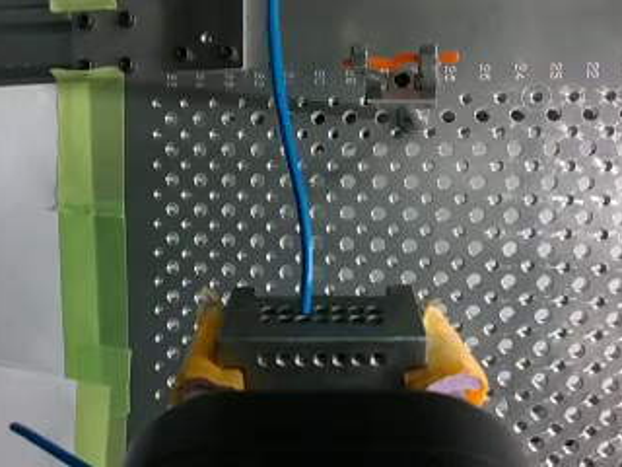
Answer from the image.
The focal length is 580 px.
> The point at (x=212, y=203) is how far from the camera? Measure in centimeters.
roughly 39.2 cm
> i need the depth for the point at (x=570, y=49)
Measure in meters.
roughly 0.343 m
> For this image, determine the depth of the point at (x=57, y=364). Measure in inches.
roughly 16.7 in
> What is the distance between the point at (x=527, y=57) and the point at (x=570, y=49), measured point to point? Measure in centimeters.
roughly 2.4 cm
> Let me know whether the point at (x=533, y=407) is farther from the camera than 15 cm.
yes
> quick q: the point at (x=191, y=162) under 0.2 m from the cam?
no
